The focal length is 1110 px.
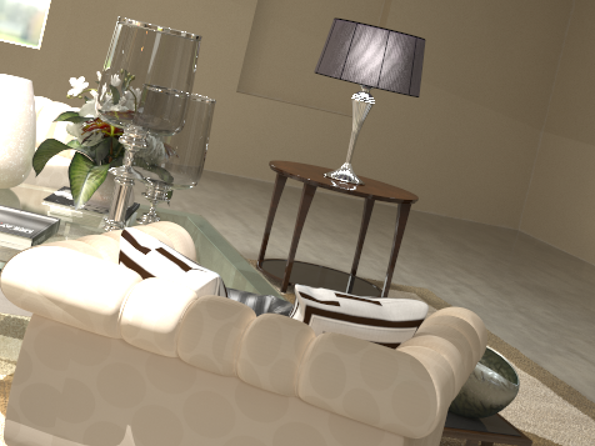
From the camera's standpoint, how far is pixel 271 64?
827cm

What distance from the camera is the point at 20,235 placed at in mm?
3053

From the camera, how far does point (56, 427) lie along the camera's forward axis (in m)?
2.13

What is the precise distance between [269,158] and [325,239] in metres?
2.03

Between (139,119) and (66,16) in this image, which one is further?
(66,16)

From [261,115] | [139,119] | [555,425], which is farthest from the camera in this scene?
[261,115]

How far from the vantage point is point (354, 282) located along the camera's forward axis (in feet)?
16.5

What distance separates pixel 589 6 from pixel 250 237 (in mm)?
4094

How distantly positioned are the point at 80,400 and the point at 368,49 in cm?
278

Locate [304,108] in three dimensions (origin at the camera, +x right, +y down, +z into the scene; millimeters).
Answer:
(51, -862, 8275)

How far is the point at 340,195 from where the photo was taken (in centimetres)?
851

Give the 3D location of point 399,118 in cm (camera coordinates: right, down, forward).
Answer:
(79, -81, 852)

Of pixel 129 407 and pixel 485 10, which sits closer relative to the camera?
pixel 129 407

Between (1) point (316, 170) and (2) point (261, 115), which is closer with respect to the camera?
(1) point (316, 170)

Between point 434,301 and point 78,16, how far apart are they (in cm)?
368

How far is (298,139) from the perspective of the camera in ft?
27.3

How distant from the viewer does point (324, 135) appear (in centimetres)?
837

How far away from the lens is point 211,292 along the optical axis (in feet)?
6.83

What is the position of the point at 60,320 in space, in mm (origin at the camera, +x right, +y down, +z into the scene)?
(-437, 177, 2082)

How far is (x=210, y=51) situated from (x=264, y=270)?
3.49 metres

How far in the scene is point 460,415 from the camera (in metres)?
3.04

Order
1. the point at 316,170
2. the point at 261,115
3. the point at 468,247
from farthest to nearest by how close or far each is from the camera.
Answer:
1. the point at 261,115
2. the point at 468,247
3. the point at 316,170

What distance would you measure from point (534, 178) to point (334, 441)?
724 centimetres
